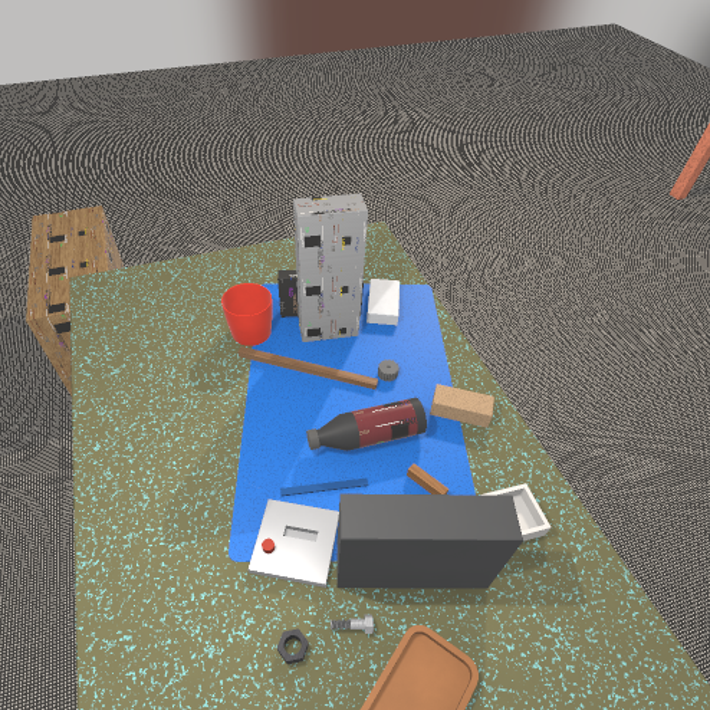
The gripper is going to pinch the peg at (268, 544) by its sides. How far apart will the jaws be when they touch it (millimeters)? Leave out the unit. 17
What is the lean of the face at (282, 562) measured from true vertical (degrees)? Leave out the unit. 90
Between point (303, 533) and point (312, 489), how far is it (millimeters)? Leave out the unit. 68
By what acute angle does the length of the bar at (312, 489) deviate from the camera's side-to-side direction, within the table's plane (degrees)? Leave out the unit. 10
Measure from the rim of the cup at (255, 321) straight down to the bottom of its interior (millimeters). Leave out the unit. 77
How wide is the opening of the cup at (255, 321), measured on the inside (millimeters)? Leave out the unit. 84
